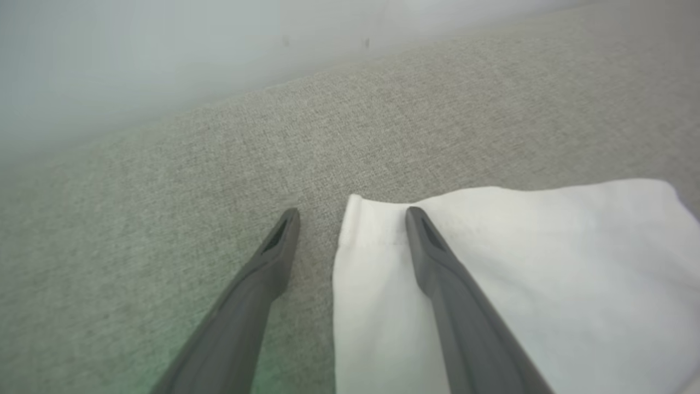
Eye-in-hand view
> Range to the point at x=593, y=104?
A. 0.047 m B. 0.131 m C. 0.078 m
B. 0.131 m
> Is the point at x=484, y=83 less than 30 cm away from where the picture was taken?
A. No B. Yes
B. Yes
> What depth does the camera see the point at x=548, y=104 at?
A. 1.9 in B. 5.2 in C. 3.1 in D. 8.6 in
B. 5.2 in
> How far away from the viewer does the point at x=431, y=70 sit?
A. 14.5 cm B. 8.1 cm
A. 14.5 cm
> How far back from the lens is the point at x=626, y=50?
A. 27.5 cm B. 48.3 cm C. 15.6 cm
C. 15.6 cm
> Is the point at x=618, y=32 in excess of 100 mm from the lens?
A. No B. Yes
B. Yes
